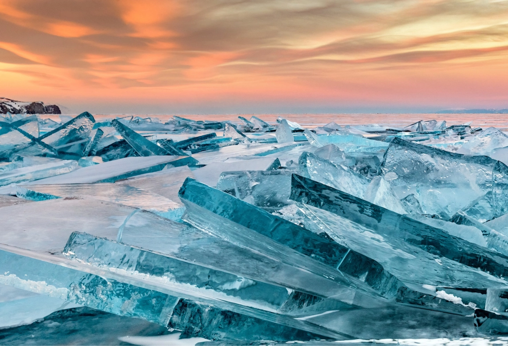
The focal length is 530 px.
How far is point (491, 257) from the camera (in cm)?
225.4
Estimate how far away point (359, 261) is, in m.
2.225
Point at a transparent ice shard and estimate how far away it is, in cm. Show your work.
Location: (195, 277)
Opposite edges: (67, 244), (347, 307)
Apparent size = √((347 − 67)² + (307 − 244)²) = 287 px
Real size ≈ 130.0 cm
Depth = focal length × real size / apparent size = 530 × 130.0 / 287 = 240.1 cm
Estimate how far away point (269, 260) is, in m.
2.599
